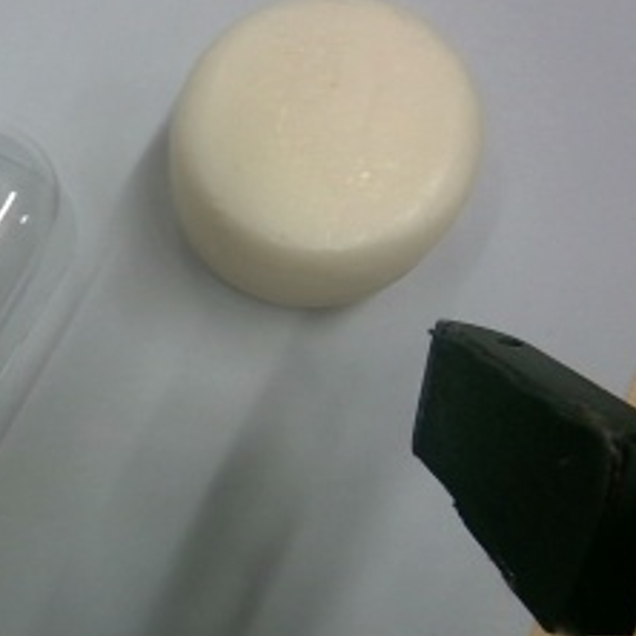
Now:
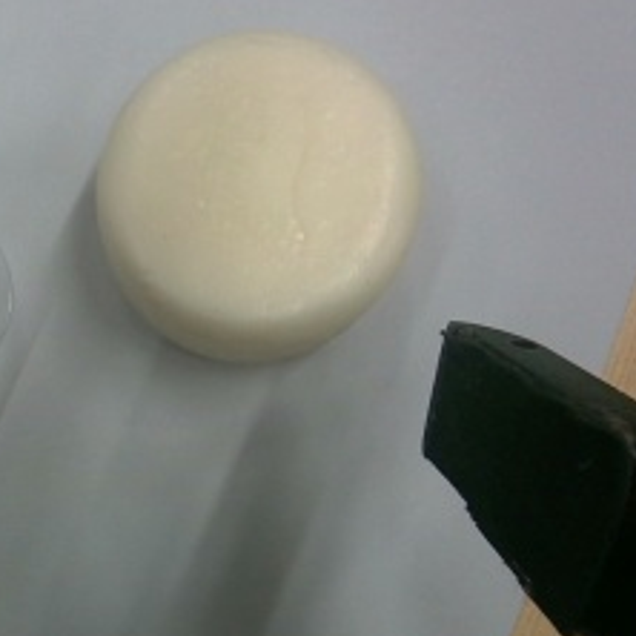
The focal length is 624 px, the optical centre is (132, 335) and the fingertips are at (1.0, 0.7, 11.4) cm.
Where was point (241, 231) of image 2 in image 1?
[311, 166]
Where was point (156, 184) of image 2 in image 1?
[232, 118]
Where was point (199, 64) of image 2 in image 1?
[279, 16]
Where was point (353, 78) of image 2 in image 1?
[423, 37]
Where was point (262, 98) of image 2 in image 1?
[336, 49]
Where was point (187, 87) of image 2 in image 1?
[267, 35]
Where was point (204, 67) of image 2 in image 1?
[284, 18]
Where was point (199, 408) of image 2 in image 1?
[247, 352]
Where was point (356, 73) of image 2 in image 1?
[426, 33]
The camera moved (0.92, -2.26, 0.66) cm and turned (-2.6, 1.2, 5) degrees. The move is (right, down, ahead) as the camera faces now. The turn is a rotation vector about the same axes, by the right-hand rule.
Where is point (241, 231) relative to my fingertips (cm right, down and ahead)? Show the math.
Same point in image 1: (311, 166)
Lens distortion: small
Corrected for the turn = (311, 166) rotated by (2.6, -1.2, -5) degrees = (283, 122)
Parallax in y = 122 − 231 = -109 px
Pixels from centre = 122 − 335 = -213 px
Depth = (focal length × move down − pixels from centre × move ahead) / parallax = (624 × (-2.26) − (-213) × 0.66) / (-109) = (-1410.24 − (-140.58)) / (-109) = -1269.66 / (-109) = 11.6 cm
Right of the camera = (x − centre x) × depth / focal length = (241 − 132) × 11.6 / 624 = 2.0 cm
Down from the camera = (y − centre y) × depth / focal length = (231 − 335) × 11.6 / 624 = -1.9 cm
From the fingertips = (right, down, depth) − fingertips = (2.0, -1.9, 11.6) − (1.0, 0.7, 11.4) = (1.0, -2.6, 0.2) cm
Would closing now pinch that exact spot? no
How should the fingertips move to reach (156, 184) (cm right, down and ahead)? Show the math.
Same point in image 1: (232, 118)
Lens distortion: small
Corrected for the turn = (232, 118) rotated by (2.6, -1.2, -5) degrees = (199, 79)
Parallax in y = 79 − 184 = -105 px
Pixels from centre = 79 − 335 = -256 px
Depth = (focal length × move down − pixels from centre × move ahead) / parallax = (624 × (-2.26) − (-256) × 0.66) / (-105) = (-1410.24 − (-168.96)) / (-105) = -1241.28 / (-105) = 11.8 cm
Right of the camera = (x − centre x) × depth / focal length = (156 − 132) × 11.8 / 624 = 0.5 cm
Down from the camera = (y − centre y) × depth / focal length = (184 − 335) × 11.8 / 624 = -2.9 cm
From the fingertips = (right, down, depth) − fingertips = (0.5, -2.9, 11.8) − (1.0, 0.7, 11.4) = (-0.5, -3.6, 0.4) cm
Would closing now pinch that exact spot? no
